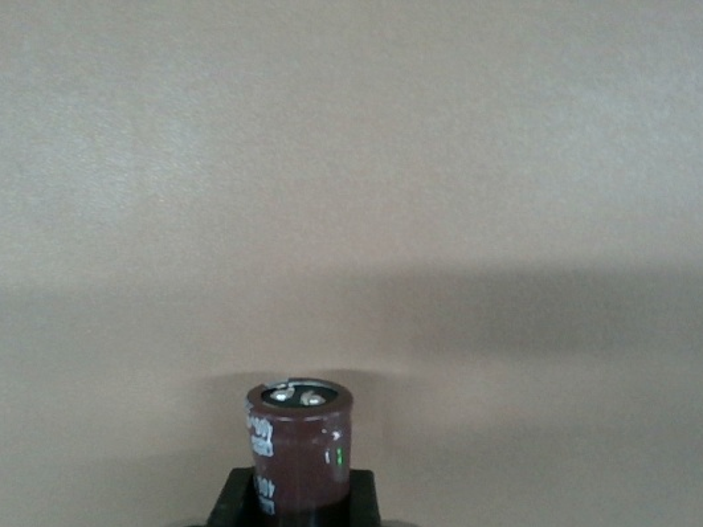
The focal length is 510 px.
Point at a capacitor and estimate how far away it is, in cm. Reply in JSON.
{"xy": [299, 416], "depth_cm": 12.6}
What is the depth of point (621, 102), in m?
0.163
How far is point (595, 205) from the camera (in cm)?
16.9
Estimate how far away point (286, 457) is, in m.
0.128
